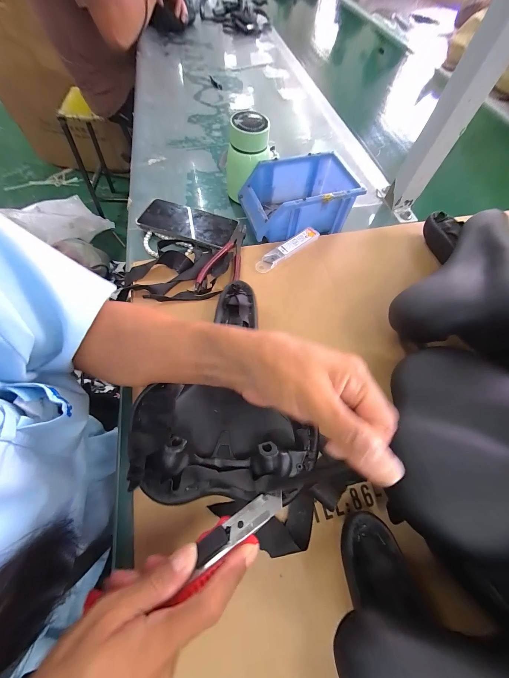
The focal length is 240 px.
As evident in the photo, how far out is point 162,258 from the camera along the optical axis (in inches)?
14.02

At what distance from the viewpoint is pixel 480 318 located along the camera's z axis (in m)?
0.223

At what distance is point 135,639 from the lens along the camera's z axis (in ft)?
0.447

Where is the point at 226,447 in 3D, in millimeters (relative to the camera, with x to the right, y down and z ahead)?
(-27, 105, 227)

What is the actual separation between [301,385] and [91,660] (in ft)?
0.620

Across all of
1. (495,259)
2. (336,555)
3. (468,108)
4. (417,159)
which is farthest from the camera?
(417,159)

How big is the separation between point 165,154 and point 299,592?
77.2cm

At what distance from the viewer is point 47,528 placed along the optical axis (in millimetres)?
183

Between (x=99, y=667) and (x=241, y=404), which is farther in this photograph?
(x=241, y=404)

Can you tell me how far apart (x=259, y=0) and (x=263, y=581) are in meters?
2.713

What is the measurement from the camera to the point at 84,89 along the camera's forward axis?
993 millimetres

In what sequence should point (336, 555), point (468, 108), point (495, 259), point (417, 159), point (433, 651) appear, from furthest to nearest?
point (417, 159), point (468, 108), point (495, 259), point (336, 555), point (433, 651)

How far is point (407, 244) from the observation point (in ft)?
1.347

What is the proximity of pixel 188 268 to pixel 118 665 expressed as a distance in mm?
364

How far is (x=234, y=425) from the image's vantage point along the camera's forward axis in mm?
237

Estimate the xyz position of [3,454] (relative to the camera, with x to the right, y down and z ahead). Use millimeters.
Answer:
(-167, 77, 157)

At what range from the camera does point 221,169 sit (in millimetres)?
508

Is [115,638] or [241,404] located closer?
[115,638]

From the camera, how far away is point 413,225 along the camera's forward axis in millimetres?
428

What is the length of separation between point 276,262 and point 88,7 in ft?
4.251

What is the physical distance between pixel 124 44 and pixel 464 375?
158.0cm

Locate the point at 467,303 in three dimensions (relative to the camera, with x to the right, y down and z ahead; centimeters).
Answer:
(20.9, -3.4, 23.0)

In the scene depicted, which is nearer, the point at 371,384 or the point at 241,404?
the point at 371,384
